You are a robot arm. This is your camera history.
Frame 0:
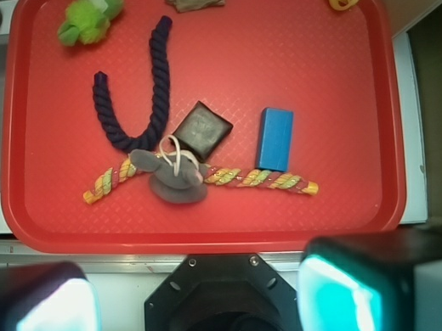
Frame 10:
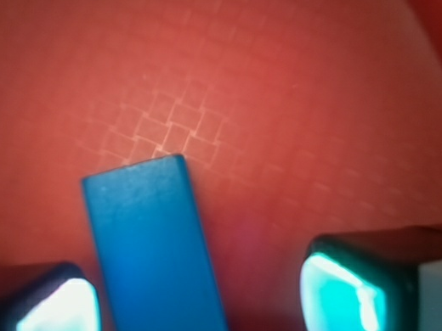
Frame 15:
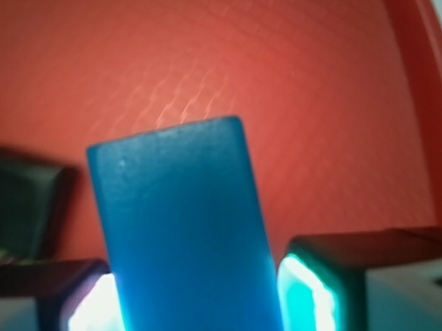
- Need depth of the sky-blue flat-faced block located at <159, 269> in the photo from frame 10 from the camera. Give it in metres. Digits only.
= 0.066
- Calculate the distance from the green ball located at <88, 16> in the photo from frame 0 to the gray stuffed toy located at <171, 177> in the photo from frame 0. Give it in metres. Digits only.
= 0.180
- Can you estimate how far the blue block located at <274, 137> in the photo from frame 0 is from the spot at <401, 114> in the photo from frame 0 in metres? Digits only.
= 0.156
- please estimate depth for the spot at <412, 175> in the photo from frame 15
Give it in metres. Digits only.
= 0.143
